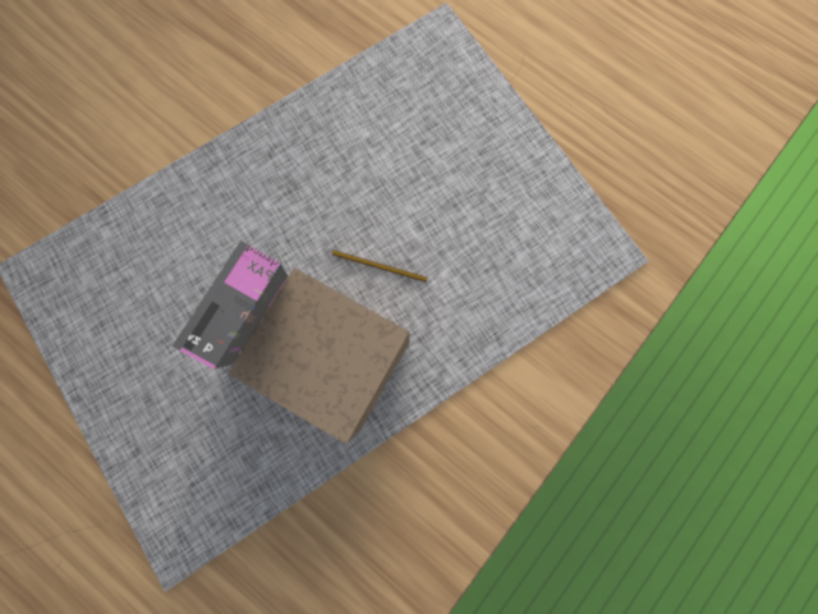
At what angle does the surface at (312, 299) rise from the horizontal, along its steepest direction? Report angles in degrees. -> 0
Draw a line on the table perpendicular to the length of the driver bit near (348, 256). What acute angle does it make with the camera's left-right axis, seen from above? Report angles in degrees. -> 72
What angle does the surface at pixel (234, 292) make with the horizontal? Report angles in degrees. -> 12
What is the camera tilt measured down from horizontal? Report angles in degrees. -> 80
